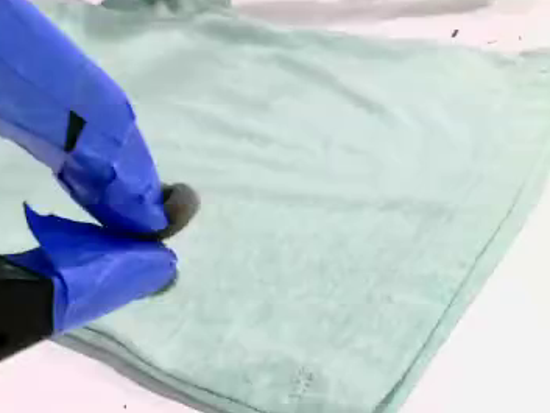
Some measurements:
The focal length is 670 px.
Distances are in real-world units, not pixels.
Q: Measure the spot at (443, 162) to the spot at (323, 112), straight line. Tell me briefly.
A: Somewhere around 5.9 centimeters.
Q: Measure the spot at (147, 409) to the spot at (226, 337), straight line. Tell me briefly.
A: Somewhere around 2.8 centimeters.
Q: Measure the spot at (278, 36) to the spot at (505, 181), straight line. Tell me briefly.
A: Somewhere around 16.4 centimeters.
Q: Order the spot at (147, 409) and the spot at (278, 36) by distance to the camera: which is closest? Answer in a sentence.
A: The spot at (147, 409) is closer.
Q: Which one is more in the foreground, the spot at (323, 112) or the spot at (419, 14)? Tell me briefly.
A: Looks like the spot at (323, 112).
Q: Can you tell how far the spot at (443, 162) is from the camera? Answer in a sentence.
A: That's 24.7 centimeters.
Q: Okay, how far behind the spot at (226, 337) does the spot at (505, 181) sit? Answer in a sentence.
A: My estimate is 6.8 centimeters.
